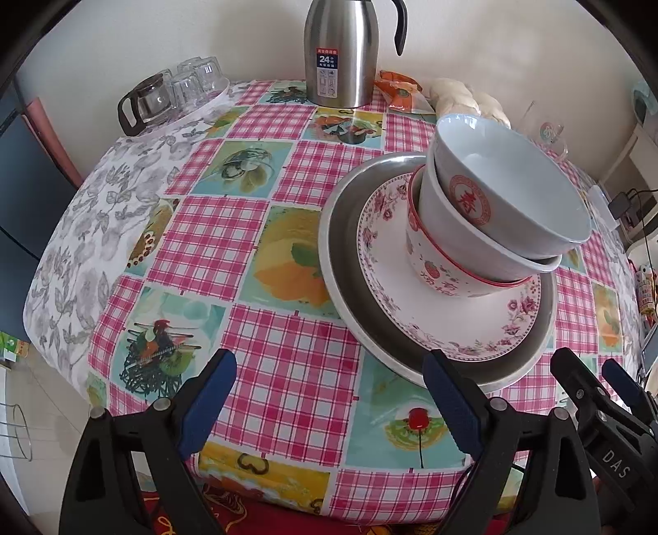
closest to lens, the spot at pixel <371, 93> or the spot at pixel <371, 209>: the spot at pixel <371, 209>
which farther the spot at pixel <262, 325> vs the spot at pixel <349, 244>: the spot at pixel <262, 325>
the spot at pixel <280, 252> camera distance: 25 centimeters
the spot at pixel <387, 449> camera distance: 17 centimeters
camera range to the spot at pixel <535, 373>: 19 centimeters
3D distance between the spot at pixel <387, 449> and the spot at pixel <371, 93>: 52 centimeters
